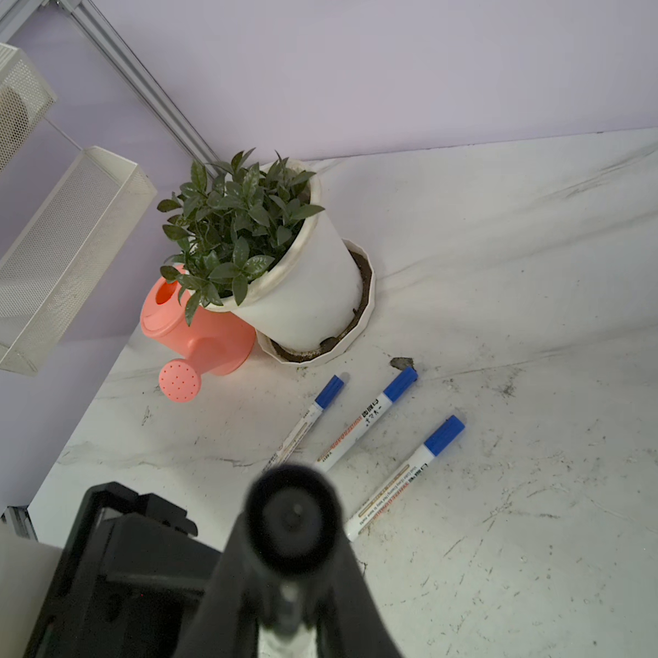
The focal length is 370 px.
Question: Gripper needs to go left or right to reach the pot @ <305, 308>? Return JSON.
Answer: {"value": "right"}

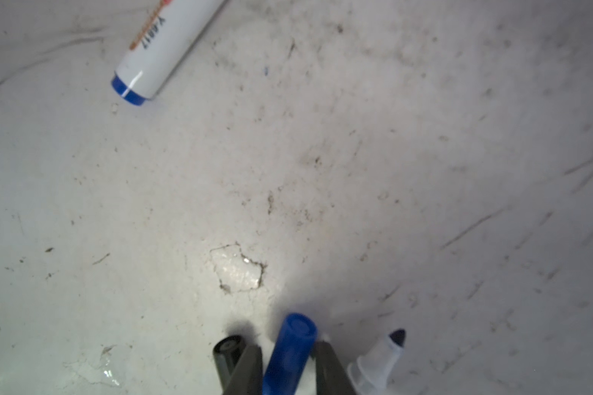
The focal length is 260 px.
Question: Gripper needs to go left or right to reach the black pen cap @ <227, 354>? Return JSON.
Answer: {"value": "left"}

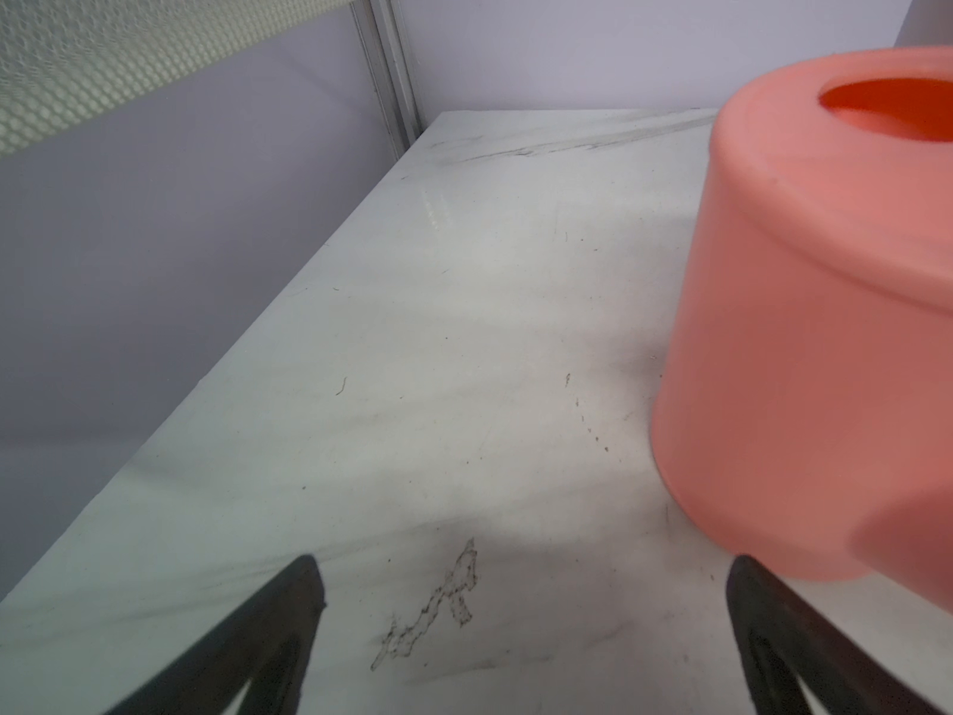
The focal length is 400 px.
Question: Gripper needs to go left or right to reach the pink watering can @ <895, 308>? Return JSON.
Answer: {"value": "right"}

